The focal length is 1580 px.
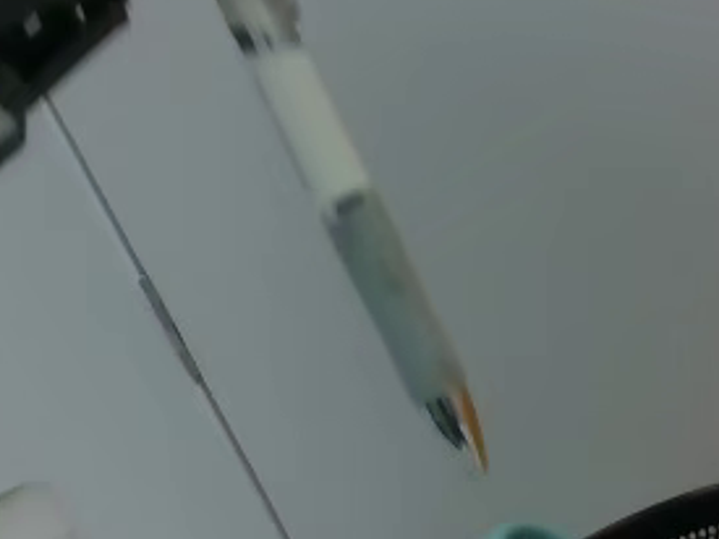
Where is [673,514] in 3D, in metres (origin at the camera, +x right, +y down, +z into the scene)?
(0.070, 0.055, 0.352)

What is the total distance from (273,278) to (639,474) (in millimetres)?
155

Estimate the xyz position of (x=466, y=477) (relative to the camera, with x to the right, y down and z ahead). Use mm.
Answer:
(39, 76, 578)

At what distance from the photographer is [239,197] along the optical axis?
0.59m

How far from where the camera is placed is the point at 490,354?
555 millimetres

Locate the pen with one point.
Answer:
[346, 200]

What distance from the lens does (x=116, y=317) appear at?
64.6cm

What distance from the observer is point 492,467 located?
22.47 inches

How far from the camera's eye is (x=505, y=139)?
1.715 ft

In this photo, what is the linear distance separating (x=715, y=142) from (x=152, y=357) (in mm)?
261

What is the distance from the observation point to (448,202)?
1.782ft

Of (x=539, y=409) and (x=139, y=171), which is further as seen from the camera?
(x=139, y=171)

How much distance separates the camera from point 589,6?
491mm

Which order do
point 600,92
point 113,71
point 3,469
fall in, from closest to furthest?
point 600,92 < point 113,71 < point 3,469

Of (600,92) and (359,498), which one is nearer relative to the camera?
(600,92)

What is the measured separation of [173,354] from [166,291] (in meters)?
0.03

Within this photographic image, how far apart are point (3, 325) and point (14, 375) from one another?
23 millimetres

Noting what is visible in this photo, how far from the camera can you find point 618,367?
52.9 cm
